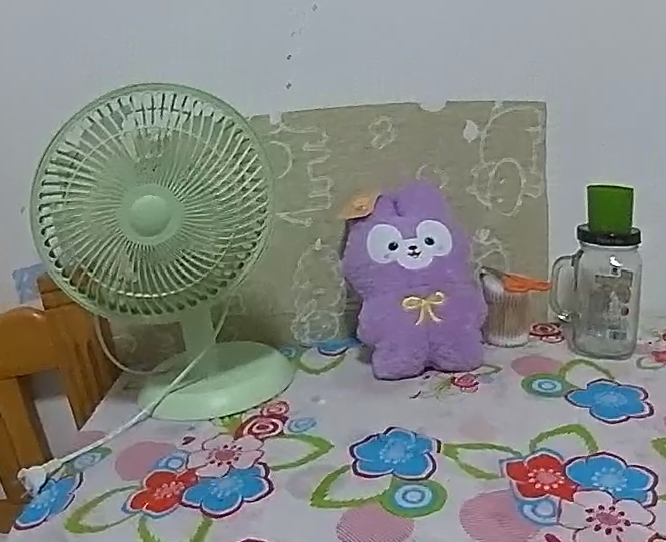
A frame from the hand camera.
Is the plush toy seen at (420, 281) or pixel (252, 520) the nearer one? pixel (252, 520)
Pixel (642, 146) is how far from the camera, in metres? Estimated at 0.732 metres.
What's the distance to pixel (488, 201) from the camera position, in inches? I'd estimate 29.5 inches.
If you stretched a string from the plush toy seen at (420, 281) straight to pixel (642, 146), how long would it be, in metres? About 0.372 metres apart.
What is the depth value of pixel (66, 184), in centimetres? It's roughly 50.5 centimetres from the lens.
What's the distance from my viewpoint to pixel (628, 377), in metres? Estimated at 0.588 metres.
